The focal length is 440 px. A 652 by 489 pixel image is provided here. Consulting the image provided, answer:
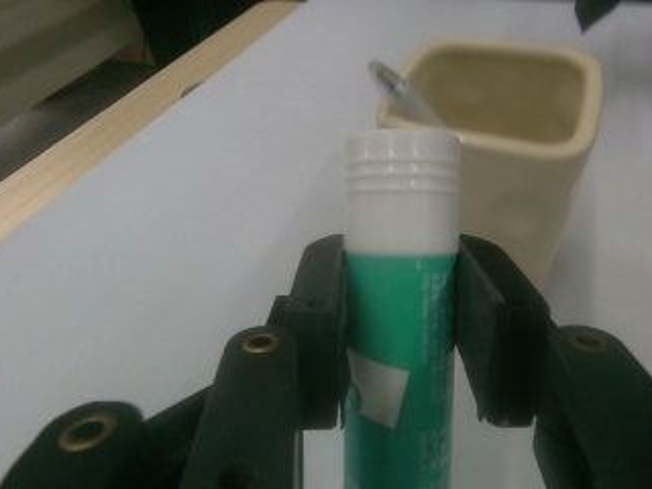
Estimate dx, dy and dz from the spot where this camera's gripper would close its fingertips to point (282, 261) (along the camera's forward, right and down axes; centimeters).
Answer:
(15.8, -4.4, 0.3)

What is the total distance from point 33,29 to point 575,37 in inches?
60.14

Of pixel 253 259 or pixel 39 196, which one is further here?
pixel 39 196

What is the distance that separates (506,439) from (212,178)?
0.846ft

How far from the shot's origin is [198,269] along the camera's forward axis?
275 millimetres

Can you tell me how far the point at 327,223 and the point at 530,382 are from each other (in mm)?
222

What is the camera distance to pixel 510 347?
7.0 centimetres

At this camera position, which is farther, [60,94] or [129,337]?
[60,94]

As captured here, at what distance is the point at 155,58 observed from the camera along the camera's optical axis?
1.495 meters

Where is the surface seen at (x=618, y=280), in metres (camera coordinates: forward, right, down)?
(0.229, 0.159, 0.019)

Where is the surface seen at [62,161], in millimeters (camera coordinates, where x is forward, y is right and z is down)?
(419, -240, -75)

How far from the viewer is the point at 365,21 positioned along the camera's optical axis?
0.494 metres

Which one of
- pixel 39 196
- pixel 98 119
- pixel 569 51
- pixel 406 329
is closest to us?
pixel 406 329

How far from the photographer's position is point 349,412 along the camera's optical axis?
0.301ft

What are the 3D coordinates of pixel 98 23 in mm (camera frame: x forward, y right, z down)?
(1545, -766, -749)

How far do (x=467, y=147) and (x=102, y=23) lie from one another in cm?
177.8

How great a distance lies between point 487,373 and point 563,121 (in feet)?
0.555

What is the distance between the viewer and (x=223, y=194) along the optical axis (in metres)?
0.321

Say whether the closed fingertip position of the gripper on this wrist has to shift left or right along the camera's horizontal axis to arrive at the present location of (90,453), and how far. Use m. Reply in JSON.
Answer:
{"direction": "left", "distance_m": 0.046}

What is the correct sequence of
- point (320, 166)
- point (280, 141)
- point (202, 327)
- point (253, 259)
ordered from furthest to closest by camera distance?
point (280, 141) > point (320, 166) > point (253, 259) > point (202, 327)

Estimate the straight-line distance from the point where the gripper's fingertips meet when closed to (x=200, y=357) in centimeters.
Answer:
15.5

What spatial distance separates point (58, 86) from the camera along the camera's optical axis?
1.482 meters

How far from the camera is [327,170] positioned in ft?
1.066

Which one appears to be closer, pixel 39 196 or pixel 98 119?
pixel 39 196

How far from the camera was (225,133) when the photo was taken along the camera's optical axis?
1.231ft

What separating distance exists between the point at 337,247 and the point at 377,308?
0.018 meters

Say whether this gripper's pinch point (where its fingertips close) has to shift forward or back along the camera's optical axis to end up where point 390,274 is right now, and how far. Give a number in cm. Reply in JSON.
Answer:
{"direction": "back", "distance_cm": 2.5}
